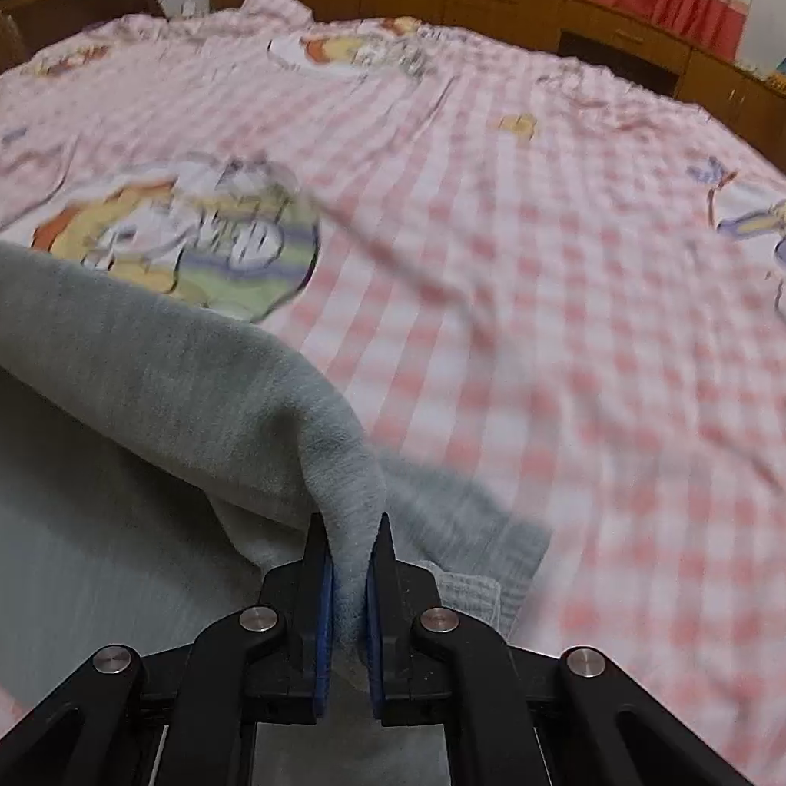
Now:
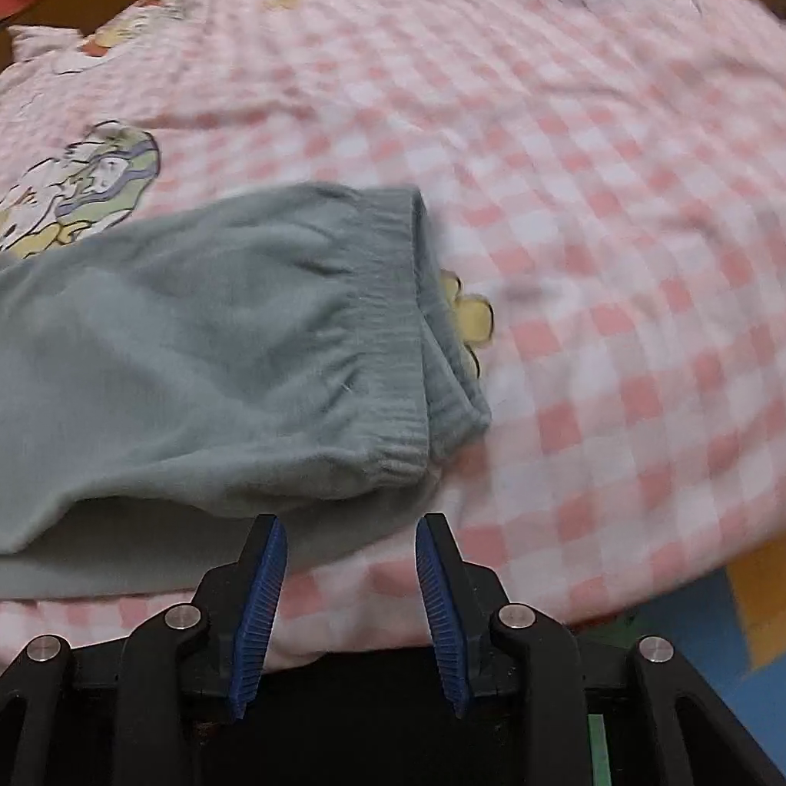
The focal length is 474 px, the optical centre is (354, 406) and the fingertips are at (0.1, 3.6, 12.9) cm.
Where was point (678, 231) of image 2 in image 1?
[721, 699]
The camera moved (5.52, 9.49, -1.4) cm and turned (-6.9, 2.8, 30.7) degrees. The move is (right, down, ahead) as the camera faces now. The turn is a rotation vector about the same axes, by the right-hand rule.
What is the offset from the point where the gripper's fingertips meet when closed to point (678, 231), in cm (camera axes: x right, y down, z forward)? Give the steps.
Match in image 1: (721, 699)
Lens distortion: too large to triangulate
Estimated depth: about 17.1 cm
Right of the camera: about 15.0 cm
Down from the camera: about -8.1 cm
From the fingertips = (right, down, depth) - fingertips = (15.0, -8.1, 17.1) - (0.1, 3.6, 12.9) = (14.9, -11.7, 4.2) cm
Is that point where the fingertips would close? no
